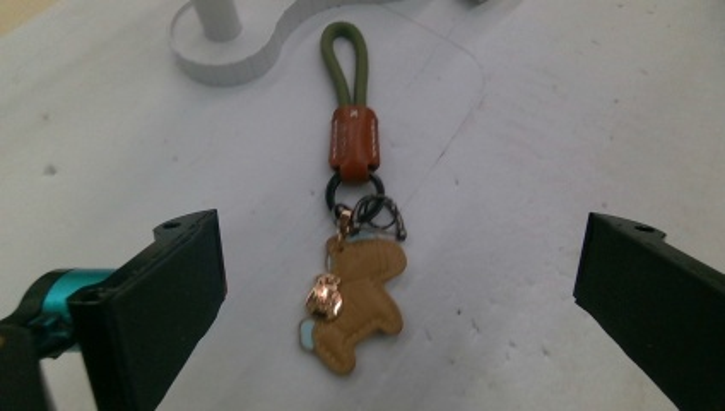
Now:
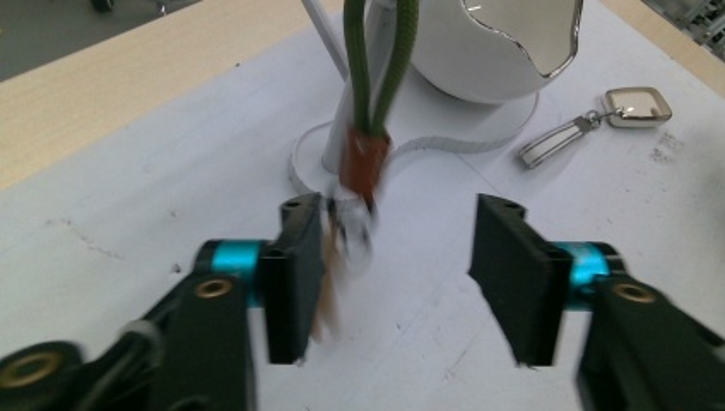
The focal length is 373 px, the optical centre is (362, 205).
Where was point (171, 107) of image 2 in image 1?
[43, 17]
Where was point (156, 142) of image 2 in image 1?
[26, 53]
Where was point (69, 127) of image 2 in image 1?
out of view
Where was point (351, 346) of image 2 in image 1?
[254, 221]
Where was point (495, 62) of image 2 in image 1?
out of view
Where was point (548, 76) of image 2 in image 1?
out of view
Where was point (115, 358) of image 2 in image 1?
on the gripper
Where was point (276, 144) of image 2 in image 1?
[161, 33]
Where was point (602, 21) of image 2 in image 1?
out of view
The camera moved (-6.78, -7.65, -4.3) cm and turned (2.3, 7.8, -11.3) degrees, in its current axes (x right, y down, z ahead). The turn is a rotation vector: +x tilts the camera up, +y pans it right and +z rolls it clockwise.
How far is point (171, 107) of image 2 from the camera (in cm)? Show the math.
Match in image 1: (43, 17)
Lens distortion: small
Corrected for the turn = (43, 17) rotated by (-2.3, -7.8, 11.3) degrees = (2, -58)
Shift in x = 2 - 171 = -169 px
Pixels from centre = 2 - 362 = -360 px
Depth = (focal length · move right - pixels from centre · move ahead) / shift = (373 · (-6.78) - (-360) · (-4.3)) / (-169) = (-2528.94 - 1548) / (-169) = -4076.94 / (-169) = 24.1 cm
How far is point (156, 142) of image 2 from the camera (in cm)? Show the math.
Match in image 1: (26, 53)
Lens distortion: small
Corrected for the turn = (26, 53) rotated by (-2.3, -7.8, 11.3) degrees = (-28, -25)
Shift in x = -28 - 156 = -184 px
Pixels from centre = -28 - 362 = -390 px
Depth = (focal length · move right - pixels from centre · move ahead) / shift = (373 · (-6.78) - (-390) · (-4.3)) / (-184) = (-2528.94 - 1677) / (-184) = -4205.94 / (-184) = 22.9 cm
